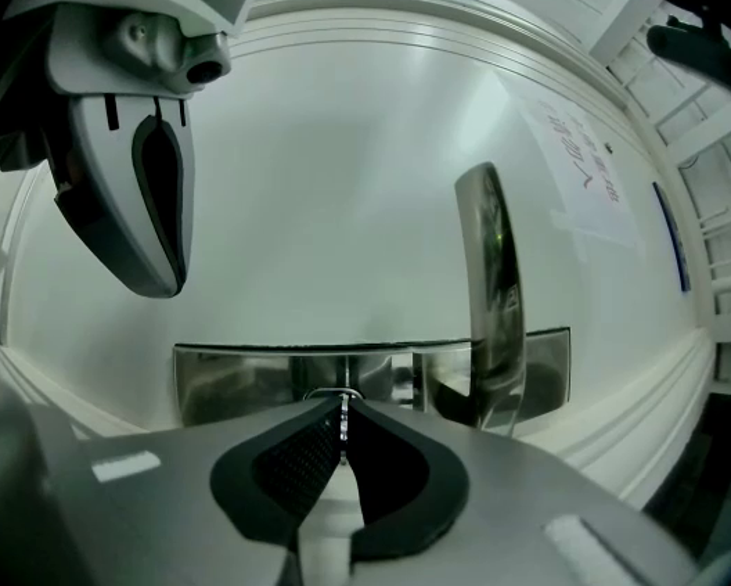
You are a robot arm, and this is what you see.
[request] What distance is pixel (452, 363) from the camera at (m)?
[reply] 0.126
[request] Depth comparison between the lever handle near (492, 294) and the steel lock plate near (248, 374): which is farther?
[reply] steel lock plate
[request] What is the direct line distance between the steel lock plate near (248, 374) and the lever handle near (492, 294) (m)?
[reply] 0.148
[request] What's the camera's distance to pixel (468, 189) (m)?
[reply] 0.091
